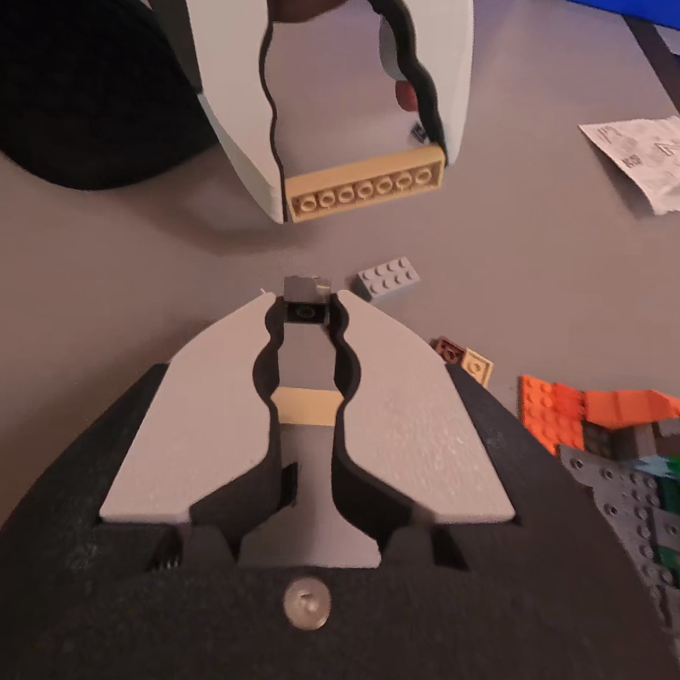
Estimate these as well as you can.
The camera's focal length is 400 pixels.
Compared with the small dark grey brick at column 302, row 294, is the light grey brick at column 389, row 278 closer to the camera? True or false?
False.

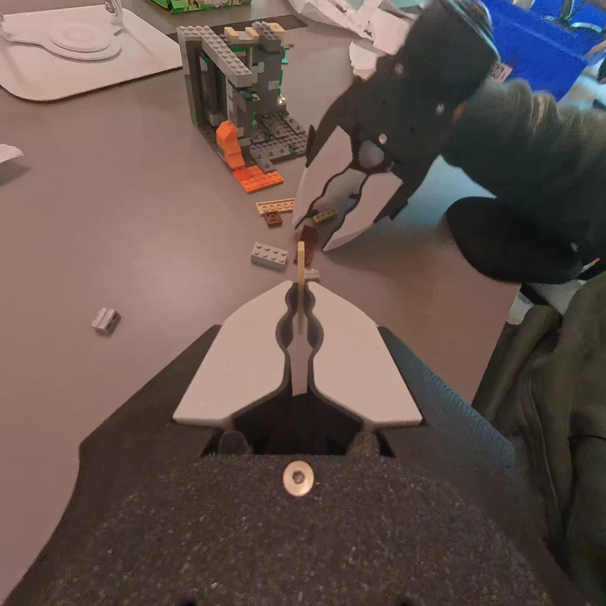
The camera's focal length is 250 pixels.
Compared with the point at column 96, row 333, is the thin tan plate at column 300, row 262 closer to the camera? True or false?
True.

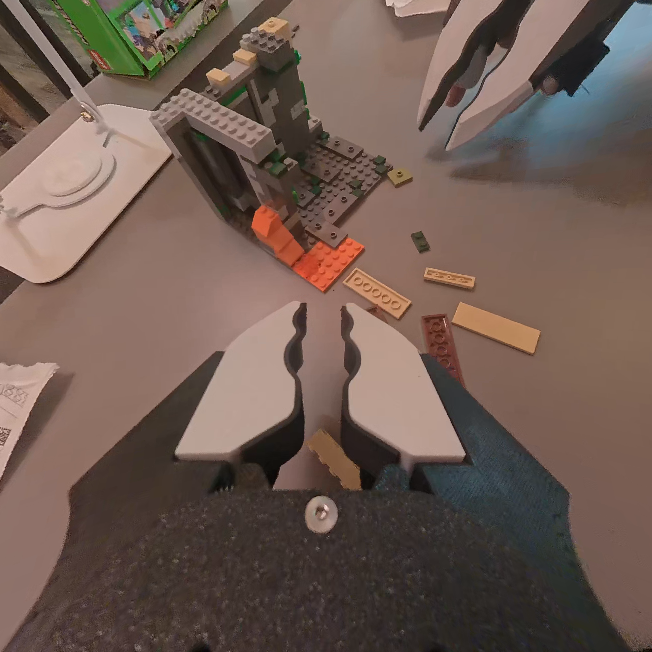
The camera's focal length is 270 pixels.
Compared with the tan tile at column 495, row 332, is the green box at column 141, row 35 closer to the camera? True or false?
False.

